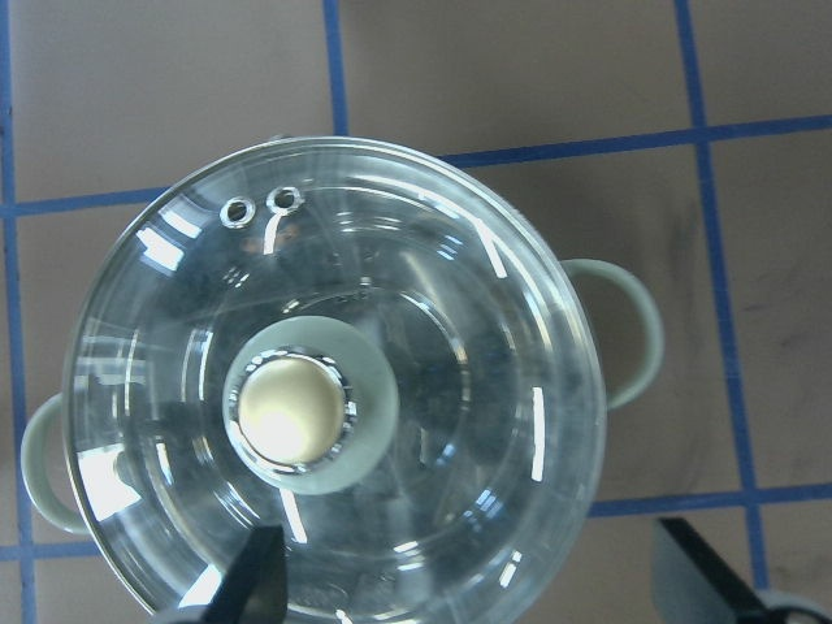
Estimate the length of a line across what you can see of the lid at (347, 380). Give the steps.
Actual size: about 24.4 cm
Edge pixels: (65, 380), (599, 380)
Size in pixels = 599 - 65 = 534 px
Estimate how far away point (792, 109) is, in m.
0.395
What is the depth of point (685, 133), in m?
0.398
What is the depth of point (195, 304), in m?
0.308
